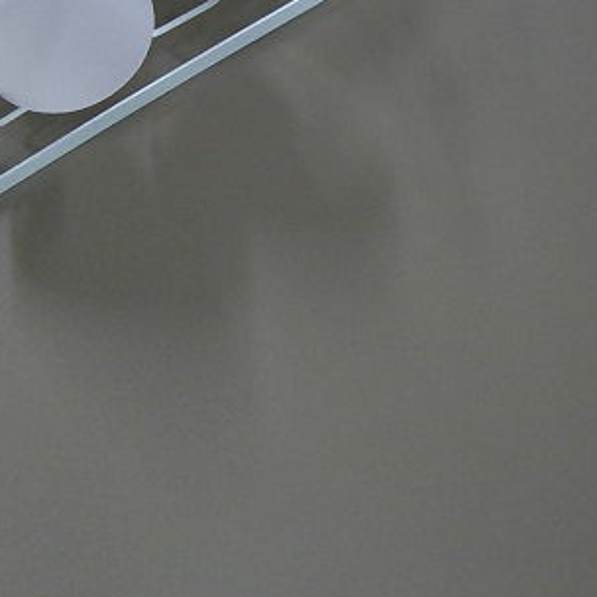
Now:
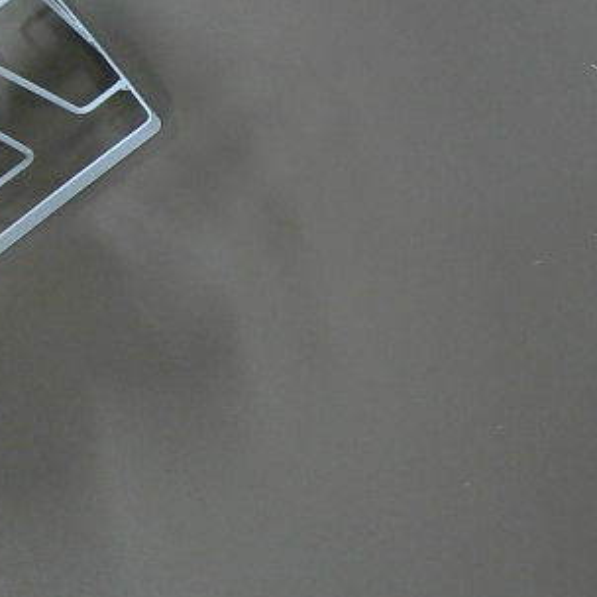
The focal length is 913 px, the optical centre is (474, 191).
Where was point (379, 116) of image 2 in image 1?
[553, 6]
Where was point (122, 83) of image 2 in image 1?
out of view
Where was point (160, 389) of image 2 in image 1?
[315, 234]
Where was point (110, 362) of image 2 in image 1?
[271, 202]
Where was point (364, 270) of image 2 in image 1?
[523, 148]
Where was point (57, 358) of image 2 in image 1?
[220, 191]
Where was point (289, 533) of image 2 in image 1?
[426, 385]
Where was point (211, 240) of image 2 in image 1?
[378, 101]
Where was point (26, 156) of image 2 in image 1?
out of view
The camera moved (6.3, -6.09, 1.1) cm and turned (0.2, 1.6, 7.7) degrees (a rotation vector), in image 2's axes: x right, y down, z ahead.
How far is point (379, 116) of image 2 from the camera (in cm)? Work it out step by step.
Same point in image 1: (553, 6)
Lens distortion: small
With the camera's turn undone = (553, 6) rotated by (-0.2, -1.6, -7.7) degrees = (502, 2)
Shift in x = 502 - 379 = 123 px
Pixels from centre = 502 - 474 = 28 px
Depth = (focal length * move right - pixels from centre * move ahead) / shift = (913 * 6.3 - 28 * 1.1) / 123 = (5751.9 - 30.8) / 123 = 5721.1 / 123 = 46.5 cm
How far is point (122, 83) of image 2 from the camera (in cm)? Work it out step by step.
Same point in image 1: out of view, so can't triangulate
Depth ≈ 46.0 cm
